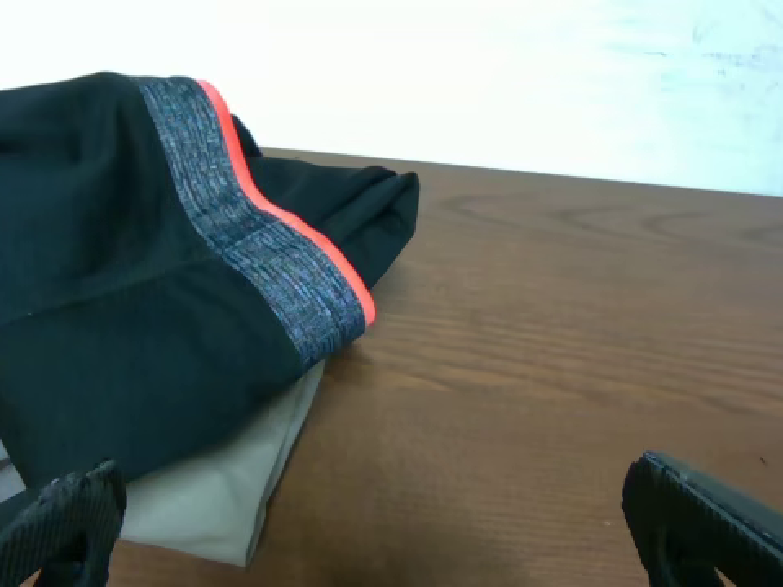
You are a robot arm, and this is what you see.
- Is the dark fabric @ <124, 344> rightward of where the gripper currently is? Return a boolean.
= false
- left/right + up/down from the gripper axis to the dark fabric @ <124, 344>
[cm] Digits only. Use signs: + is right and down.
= (-9, 3)
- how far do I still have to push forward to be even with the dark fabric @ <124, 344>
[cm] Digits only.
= 9
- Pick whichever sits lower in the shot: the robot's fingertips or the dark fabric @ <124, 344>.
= the robot's fingertips
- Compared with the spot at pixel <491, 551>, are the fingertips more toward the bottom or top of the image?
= top
